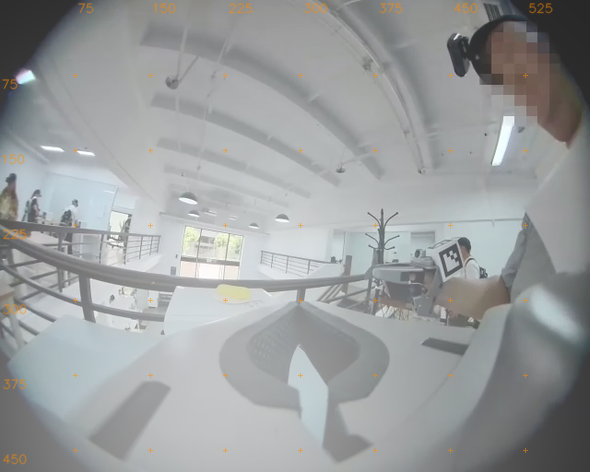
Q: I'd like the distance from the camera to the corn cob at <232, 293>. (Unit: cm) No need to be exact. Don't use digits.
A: fifty-one centimetres
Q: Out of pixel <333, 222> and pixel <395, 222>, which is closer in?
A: pixel <395, 222>
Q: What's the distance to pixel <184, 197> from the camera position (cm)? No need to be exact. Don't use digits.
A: two hundred ninety-six centimetres
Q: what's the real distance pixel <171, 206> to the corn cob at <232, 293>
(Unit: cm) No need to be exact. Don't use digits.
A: seven hundred seventy-two centimetres
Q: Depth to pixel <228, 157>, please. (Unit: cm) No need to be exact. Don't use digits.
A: three hundred seventy-four centimetres
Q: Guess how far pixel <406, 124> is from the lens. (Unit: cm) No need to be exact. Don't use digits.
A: one hundred fifty-nine centimetres
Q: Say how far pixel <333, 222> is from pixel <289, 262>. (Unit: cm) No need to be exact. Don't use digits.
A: two hundred sixty-six centimetres
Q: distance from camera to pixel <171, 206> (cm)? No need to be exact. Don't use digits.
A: five hundred thirty-one centimetres
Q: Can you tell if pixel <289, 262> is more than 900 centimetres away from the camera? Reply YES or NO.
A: NO
